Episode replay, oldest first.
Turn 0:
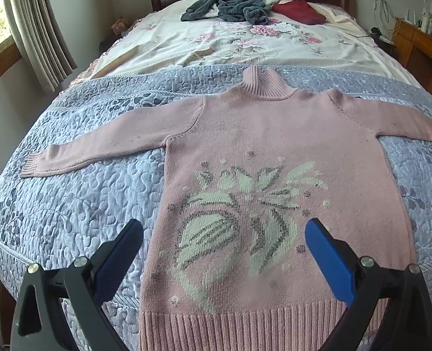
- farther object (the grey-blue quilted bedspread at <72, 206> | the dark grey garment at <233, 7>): the dark grey garment
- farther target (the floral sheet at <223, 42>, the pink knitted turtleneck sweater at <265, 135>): the floral sheet
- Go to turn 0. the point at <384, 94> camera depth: 16.0 inches
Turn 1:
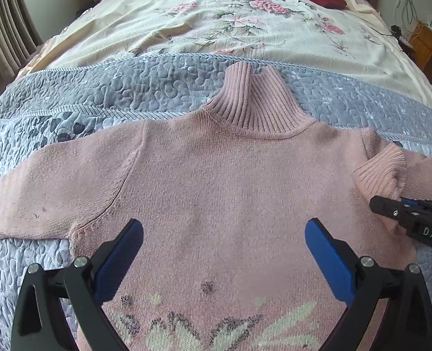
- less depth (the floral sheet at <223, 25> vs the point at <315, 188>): the point at <315, 188>
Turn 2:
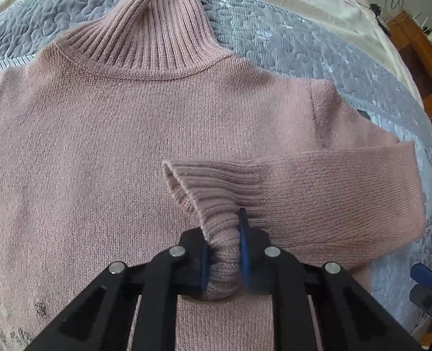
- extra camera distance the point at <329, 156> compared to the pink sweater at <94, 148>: 1.2 inches
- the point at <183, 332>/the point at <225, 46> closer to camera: the point at <183, 332>
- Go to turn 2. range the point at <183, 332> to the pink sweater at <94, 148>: 5.6 inches
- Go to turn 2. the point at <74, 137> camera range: 4.7 inches
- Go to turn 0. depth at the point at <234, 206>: 11.0 inches
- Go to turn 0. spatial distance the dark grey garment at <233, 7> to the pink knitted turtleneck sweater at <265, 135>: 40.8 inches
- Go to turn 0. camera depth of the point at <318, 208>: 10.5 inches
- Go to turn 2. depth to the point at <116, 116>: 5.2 inches
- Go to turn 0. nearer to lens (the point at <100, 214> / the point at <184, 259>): the point at <184, 259>
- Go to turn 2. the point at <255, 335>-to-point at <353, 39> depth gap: 5.4 inches
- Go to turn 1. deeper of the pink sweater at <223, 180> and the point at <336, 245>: the pink sweater at <223, 180>
